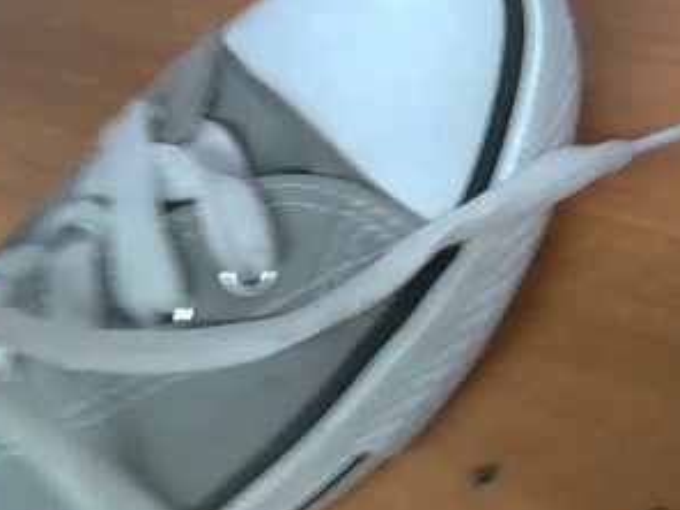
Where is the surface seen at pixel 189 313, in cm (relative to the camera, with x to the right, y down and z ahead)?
(-2.6, 1.0, 15.5)

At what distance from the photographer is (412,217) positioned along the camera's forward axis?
0.510 feet

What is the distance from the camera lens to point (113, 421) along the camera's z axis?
15.7cm

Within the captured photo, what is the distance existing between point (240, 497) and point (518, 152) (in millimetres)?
79

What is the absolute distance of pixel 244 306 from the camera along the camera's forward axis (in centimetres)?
15.7

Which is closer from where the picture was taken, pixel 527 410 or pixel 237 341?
pixel 237 341

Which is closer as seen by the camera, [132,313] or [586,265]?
[132,313]

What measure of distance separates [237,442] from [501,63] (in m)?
0.082

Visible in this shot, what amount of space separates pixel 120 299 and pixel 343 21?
66mm

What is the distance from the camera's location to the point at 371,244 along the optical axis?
15.7 centimetres

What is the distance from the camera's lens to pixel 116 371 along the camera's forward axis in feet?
0.515

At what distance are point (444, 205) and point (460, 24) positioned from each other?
0.034m

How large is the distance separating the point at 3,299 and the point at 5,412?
22 mm

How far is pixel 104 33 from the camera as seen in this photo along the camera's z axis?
26.1cm

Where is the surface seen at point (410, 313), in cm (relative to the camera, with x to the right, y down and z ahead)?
(1.2, 1.0, 15.8)

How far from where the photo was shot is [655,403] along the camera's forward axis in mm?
162

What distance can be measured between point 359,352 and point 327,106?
0.045m

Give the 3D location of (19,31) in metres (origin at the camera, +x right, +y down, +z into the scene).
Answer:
(-0.099, -0.069, 0.278)

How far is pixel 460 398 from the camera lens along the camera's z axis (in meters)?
0.177

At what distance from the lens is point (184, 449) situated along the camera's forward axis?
15.8 centimetres
